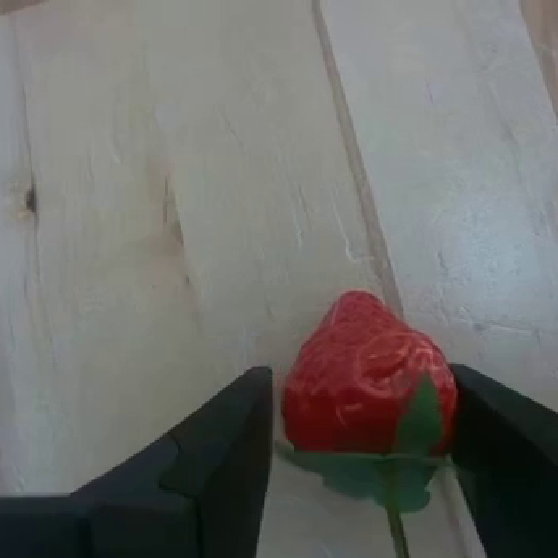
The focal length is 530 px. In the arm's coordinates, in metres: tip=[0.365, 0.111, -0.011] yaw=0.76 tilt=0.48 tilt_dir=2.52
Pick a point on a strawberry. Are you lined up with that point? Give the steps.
Strawberry: at (359, 385)
Spot straight below the gripper: (360, 383)
Offset right in the picture ≈ 0.000 m
Offset up in the picture ≈ 0.001 m
Picture right, in the arm's axes = (cos(yaw), sin(yaw)) = (cos(0.76), sin(0.76)) = (0.725, 0.689)
Picture up, in the arm's axes = (-sin(yaw), cos(yaw)) = (-0.689, 0.725)
Move = offset right · picture right + offset up · picture up = 0.000 · (0.725, 0.689) + 0.001 · (-0.689, 0.725) = (-0.001, 0.001) m
Target = tip + move = (0.365, 0.111) + (-0.001, 0.001) = (0.364, 0.112) m
Distance to move = √((-0.001)² + 0.001²) = 0.001 m
Lined up (within 0.02 m)? 0.001 < 0.02, so yes
